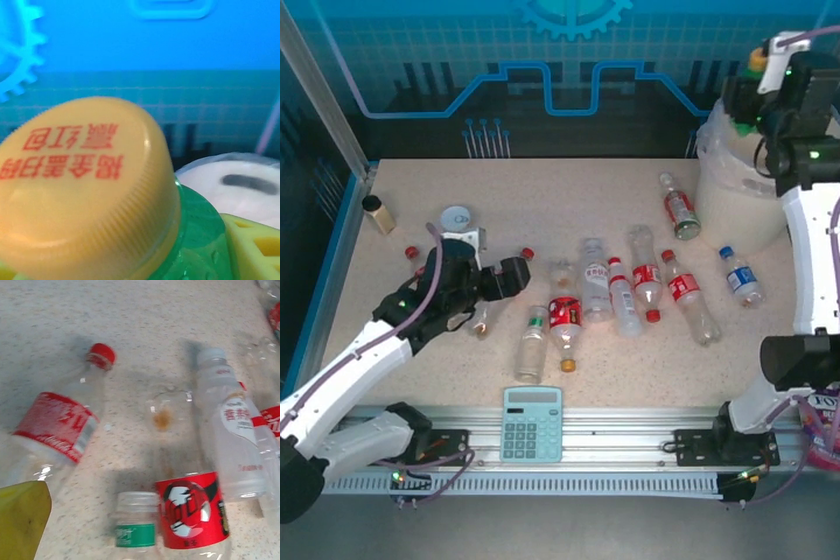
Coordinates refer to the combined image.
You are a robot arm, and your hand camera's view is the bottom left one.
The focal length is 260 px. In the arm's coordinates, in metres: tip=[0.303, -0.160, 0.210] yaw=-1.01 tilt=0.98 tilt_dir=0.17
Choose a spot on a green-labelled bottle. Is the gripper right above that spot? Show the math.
Green-labelled bottle: at (135, 527)
Where the gripper would land: (74, 505)
Error right in the image ~ 0.048 m
Error up in the image ~ -0.020 m
Image right, in the arm's axes = (cos(yaw), sin(yaw)) = (cos(-1.01), sin(-1.01)) = (0.532, -0.847)
Image up, in the arm's axes = (-sin(yaw), cos(yaw)) = (0.847, 0.532)
Move = error right * image right + error up * image up = 0.048 * (0.532, -0.847) + (-0.020) * (0.847, 0.532) = (0.009, -0.051) m
New position = tip + move = (0.303, -0.160) + (0.009, -0.051) = (0.312, -0.211) m
Length of the move = sqrt(0.009**2 + (-0.051)**2) = 0.052 m
Lined up (within 0.02 m)? 0.052 >= 0.02, so no
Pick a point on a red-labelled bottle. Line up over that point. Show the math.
Red-labelled bottle: at (193, 514)
Where the gripper would land: (74, 505)
Error right in the image ~ 0.098 m
Error up in the image ~ -0.007 m
Image right, in the arm's axes = (cos(yaw), sin(yaw)) = (cos(-1.01), sin(-1.01)) = (0.532, -0.847)
Image up, in the arm's axes = (-sin(yaw), cos(yaw)) = (0.847, 0.532)
Move = error right * image right + error up * image up = 0.098 * (0.532, -0.847) + (-0.007) * (0.847, 0.532) = (0.046, -0.087) m
New position = tip + move = (0.303, -0.160) + (0.046, -0.087) = (0.349, -0.247) m
Length of the move = sqrt(0.046**2 + (-0.087)**2) = 0.098 m
Lined up already (within 0.02 m)? 0.098 >= 0.02, so no
